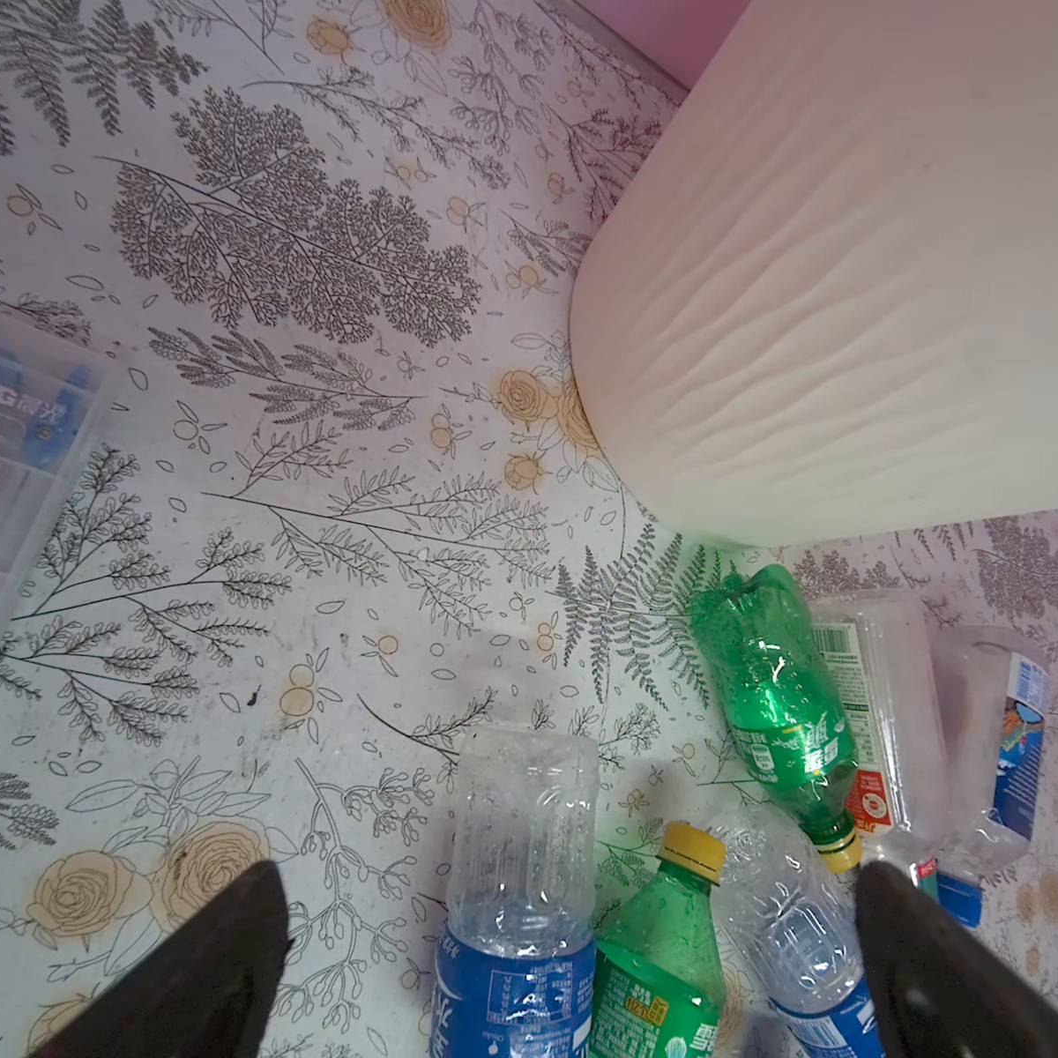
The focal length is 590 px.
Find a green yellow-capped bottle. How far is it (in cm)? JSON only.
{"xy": [750, 622], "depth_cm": 31.2}
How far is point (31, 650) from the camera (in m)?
0.211
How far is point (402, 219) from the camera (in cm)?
30.1
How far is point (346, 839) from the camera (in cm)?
25.1
